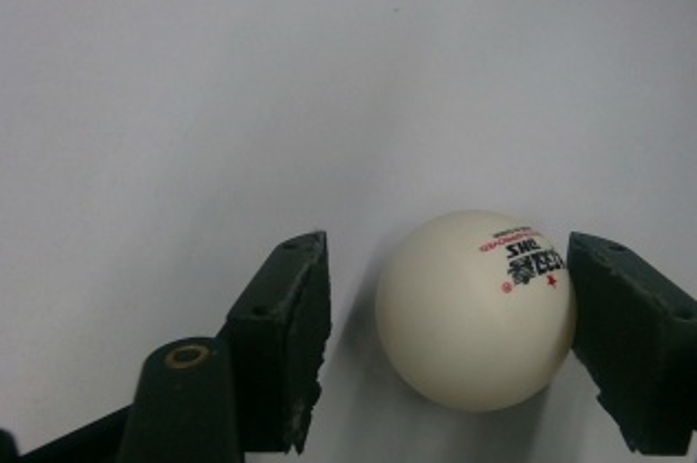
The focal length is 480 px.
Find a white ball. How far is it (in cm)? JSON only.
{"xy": [475, 294], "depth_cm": 8.1}
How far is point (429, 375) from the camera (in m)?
0.087
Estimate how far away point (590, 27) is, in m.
0.149
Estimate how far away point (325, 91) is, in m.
0.145
